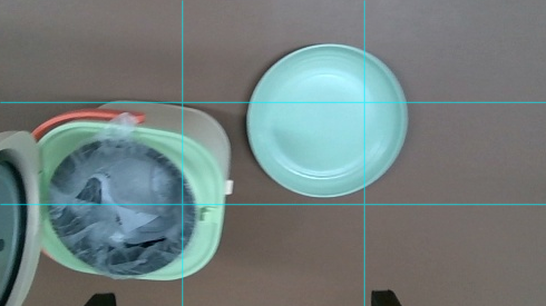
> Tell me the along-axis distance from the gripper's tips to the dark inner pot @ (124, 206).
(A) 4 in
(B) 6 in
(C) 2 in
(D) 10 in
D
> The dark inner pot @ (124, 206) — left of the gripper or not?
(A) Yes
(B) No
A
